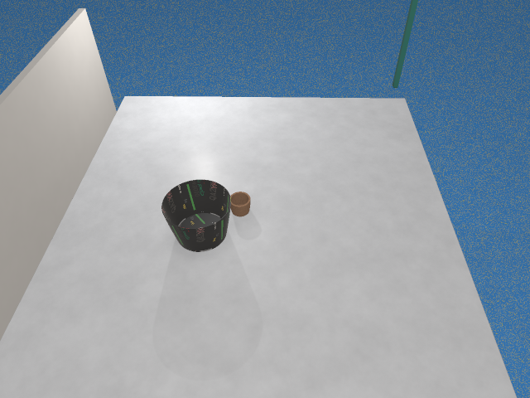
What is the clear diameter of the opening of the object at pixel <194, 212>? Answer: 6.2 inches
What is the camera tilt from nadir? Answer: 45 deg
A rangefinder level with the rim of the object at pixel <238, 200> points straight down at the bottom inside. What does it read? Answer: 1.5 inches
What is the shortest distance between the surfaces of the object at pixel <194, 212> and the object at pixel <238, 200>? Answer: 0.9 inches
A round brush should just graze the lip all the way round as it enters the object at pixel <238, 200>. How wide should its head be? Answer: 1.8 inches
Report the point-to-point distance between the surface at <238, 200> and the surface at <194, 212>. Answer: 4.6 inches
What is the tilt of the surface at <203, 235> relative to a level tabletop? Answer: 81 deg
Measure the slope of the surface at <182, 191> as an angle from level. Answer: 81 deg
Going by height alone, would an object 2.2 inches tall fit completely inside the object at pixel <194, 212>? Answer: Yes
